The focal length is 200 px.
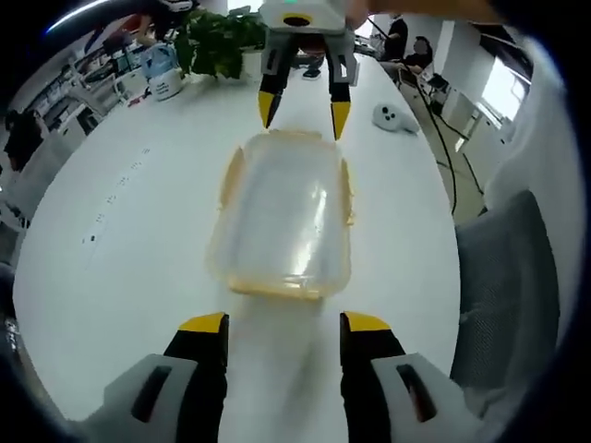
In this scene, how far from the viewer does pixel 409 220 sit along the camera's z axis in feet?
0.82

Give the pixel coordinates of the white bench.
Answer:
(120, 268)

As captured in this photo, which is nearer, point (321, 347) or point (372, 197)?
point (321, 347)

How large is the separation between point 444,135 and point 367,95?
2.82 metres

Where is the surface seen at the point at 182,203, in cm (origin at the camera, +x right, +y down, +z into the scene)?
(-15.3, -2.8, 24.2)

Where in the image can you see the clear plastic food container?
[282,217]

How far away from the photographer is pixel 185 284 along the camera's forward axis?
18.8 cm

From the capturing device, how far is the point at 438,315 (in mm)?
179

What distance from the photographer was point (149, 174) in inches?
10.63

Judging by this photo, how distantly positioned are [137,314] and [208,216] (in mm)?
161

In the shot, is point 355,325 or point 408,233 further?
point 408,233

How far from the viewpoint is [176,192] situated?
25.2 centimetres

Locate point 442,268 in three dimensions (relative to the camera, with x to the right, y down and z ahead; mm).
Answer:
(217, 64, 213)

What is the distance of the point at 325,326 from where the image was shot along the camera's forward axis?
17.8 centimetres

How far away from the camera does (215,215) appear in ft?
0.77

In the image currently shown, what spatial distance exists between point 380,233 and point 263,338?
189 mm

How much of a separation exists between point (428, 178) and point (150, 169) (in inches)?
20.43

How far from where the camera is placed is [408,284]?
20.1 cm

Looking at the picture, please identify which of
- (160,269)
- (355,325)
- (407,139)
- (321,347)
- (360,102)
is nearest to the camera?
(355,325)
